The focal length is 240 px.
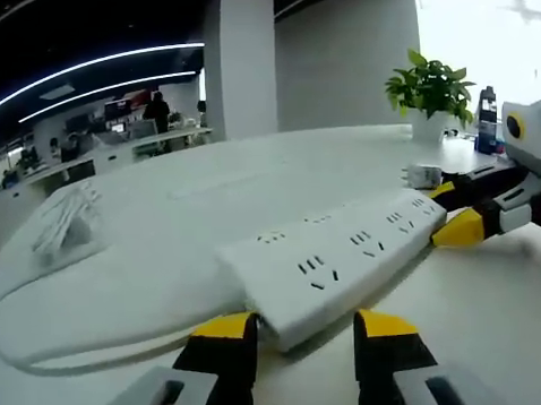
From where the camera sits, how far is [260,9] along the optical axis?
2.252 metres

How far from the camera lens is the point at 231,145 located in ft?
2.648

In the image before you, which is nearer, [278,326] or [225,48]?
[278,326]

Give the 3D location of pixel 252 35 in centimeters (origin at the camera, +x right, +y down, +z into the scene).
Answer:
(-26.7, -194.2, 232.0)

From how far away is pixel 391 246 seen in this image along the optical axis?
148 millimetres

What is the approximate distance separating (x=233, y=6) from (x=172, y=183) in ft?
9.137

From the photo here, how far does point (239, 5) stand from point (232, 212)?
2.975 metres

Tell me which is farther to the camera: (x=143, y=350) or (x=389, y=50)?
(x=389, y=50)

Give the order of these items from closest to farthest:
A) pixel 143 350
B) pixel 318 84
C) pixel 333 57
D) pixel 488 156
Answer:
pixel 143 350
pixel 488 156
pixel 333 57
pixel 318 84

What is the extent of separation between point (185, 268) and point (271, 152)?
48.6cm

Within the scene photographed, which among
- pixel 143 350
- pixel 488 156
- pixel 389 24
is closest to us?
pixel 143 350

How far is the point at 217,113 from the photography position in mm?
2501

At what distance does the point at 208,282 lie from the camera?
0.169 meters

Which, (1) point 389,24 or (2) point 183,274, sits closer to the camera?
(2) point 183,274

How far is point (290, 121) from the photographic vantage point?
139.09 inches

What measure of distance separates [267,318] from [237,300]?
53 millimetres

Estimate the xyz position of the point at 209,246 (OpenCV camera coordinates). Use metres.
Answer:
(-0.059, 0.042, 0.226)

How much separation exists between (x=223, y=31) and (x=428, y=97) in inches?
94.61

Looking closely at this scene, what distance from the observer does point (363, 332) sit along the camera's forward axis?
8.1 centimetres

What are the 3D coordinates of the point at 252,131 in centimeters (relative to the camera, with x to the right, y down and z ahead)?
(-20.8, -79.1, 262.4)

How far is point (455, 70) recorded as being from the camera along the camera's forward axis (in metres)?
0.600

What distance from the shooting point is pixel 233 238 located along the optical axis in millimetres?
237

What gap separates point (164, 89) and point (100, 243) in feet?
17.111
